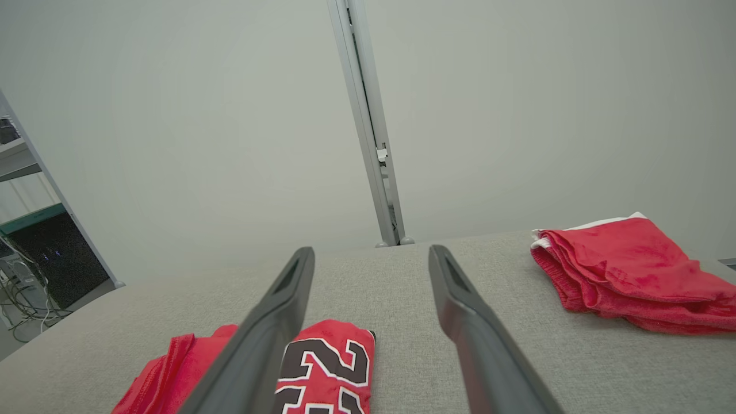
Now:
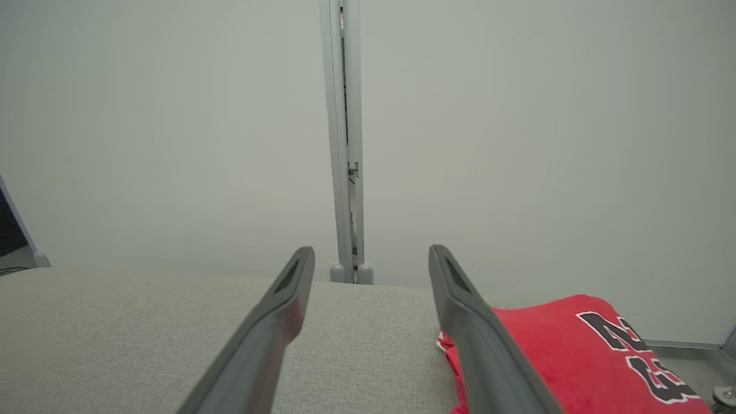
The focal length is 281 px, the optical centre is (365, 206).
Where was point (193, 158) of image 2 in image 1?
[240, 170]
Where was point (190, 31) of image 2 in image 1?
[223, 60]
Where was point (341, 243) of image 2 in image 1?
[382, 222]
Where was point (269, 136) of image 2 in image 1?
[303, 137]
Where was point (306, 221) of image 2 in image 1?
[346, 208]
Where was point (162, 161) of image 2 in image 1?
[214, 178]
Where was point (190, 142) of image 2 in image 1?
[236, 156]
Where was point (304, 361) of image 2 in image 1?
[379, 296]
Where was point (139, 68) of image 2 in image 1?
[185, 100]
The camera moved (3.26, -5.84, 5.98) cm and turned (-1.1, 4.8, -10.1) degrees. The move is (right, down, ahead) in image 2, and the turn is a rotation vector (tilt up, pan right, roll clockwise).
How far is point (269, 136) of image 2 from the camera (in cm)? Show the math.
Same point in image 1: (303, 137)
Lens distortion: small
Corrected for the turn = (303, 137) rotated by (1.1, -4.8, 10.1) degrees = (292, 118)
Disparity in x = 292 - 269 = 23 px
Pixels from centre = 292 - 365 = -73 px
Depth = (focal length × move right - pixels from centre × move ahead) / disparity = (281 × 3.26 - (-73) × 5.98) / 23 = (916.06 - (-436.54)) / 23 = 1352.6 / 23 = 58.8 cm
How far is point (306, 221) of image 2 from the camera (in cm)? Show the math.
Same point in image 1: (346, 208)
Lens distortion: small
Corrected for the turn = (346, 208) rotated by (1.1, -4.8, 10.1) degrees = (323, 197)
Disparity in y = 197 - 221 = -24 px
Pixels from centre = 197 - 206 = -9 px
Depth = (focal length × move down - pixels from centre × move ahead) / disparity = (281 × (-5.84) - (-9) × 5.98) / (-24) = (-1641.04 - (-53.82)) / (-24) = -1587.22 / (-24) = 66.1 cm
